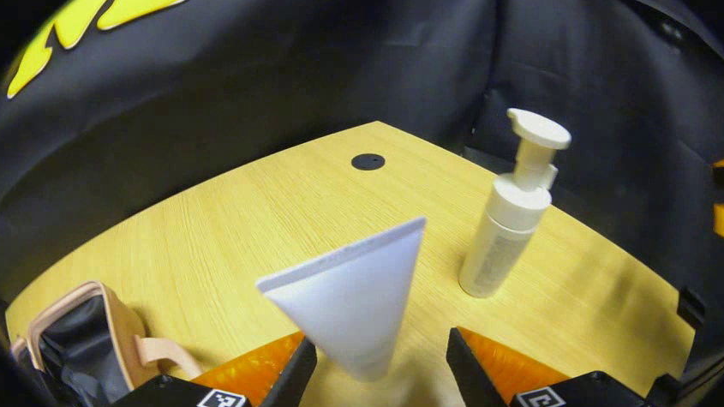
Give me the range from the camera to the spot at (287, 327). 206 millimetres.
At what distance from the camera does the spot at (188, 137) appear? 347 millimetres.
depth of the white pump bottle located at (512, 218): 161 millimetres.
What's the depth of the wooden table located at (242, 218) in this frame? 317 millimetres.
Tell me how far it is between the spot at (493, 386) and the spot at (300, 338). 101 millimetres.
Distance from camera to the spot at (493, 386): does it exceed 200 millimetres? No.
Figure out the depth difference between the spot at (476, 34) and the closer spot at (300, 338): 401 millimetres.
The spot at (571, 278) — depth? 243 millimetres.
